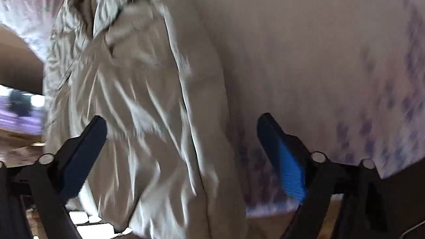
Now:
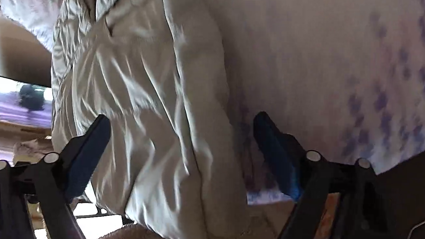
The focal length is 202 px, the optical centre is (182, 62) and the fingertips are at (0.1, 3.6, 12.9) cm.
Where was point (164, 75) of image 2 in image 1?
[170, 103]
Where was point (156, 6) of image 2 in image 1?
[159, 31]
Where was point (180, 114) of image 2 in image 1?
[187, 141]
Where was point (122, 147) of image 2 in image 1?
[125, 166]
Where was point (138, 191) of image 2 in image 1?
[144, 207]
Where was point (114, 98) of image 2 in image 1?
[116, 118]
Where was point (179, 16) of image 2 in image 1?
[184, 46]
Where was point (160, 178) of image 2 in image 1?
[167, 196]
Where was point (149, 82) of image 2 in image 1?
[154, 108]
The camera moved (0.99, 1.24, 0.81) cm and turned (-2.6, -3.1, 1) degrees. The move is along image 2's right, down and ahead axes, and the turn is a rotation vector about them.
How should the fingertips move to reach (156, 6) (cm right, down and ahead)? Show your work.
In image 1: (159, 31)
Lens distortion: too large to triangulate
Estimated depth ≈ 16.9 cm
Right of the camera ≈ -2.3 cm
Down from the camera ≈ -4.9 cm
From the fingertips = (right, down, depth) − fingertips = (-2.3, -4.9, 16.9) − (0.1, 3.6, 12.9) = (-2.4, -8.5, 4.0) cm
Is that point where the fingertips would close? no
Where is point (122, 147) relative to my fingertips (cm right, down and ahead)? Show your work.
In image 1: (125, 166)
Lens distortion: too large to triangulate
Estimated depth ≈ 15.4 cm
Right of the camera ≈ -5.1 cm
Down from the camera ≈ 7.1 cm
From the fingertips = (right, down, depth) − fingertips = (-5.1, 7.1, 15.4) − (0.1, 3.6, 12.9) = (-5.2, 3.5, 2.5) cm
Is that point where the fingertips would close? no
